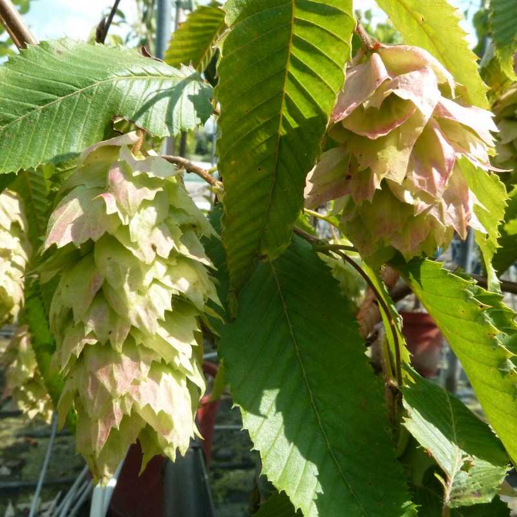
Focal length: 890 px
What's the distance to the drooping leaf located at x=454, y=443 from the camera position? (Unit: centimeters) 17.5 cm.
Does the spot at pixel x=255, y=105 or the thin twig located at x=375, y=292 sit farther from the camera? The thin twig located at x=375, y=292.
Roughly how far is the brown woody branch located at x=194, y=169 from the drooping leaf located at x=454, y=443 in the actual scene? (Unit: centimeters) 7.5 cm.
